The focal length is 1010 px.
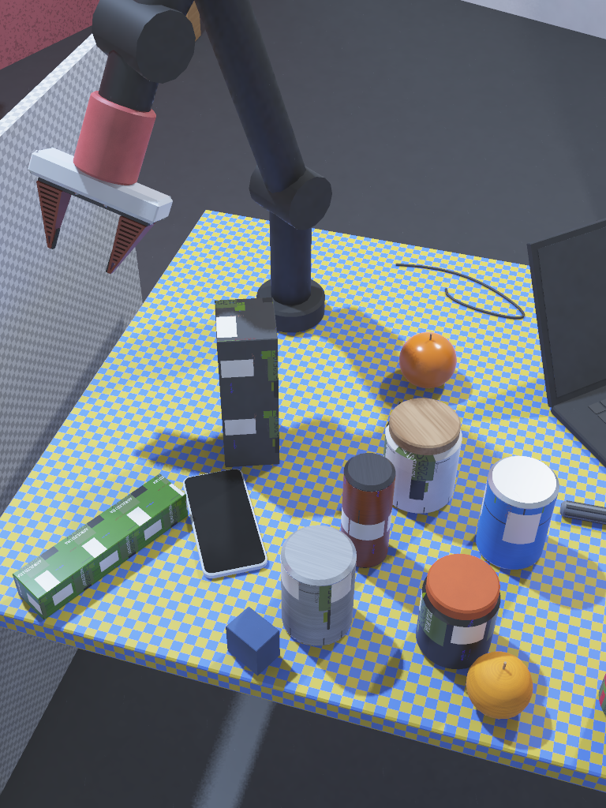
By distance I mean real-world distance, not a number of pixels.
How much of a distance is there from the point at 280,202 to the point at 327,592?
1.711 feet

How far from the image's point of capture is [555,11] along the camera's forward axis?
379.9 cm

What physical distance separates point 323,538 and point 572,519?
33.1 centimetres

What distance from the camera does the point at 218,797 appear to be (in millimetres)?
1647

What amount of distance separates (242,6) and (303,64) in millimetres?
2652

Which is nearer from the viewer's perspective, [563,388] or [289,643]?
[289,643]

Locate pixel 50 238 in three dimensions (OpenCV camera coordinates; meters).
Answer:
(-0.279, -0.182, 1.117)

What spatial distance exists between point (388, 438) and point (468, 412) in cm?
20.3

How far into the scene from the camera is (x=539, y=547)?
1.087m

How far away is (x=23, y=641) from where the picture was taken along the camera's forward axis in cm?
161.4

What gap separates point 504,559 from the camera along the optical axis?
3.580ft

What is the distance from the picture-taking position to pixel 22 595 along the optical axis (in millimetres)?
1065

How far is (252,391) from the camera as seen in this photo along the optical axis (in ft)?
3.708

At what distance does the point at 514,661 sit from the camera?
0.959m

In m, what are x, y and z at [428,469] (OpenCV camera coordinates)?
(0.137, 0.072, 1.104)

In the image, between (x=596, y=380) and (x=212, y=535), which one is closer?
(x=212, y=535)

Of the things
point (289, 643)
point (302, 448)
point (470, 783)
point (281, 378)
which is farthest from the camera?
point (470, 783)
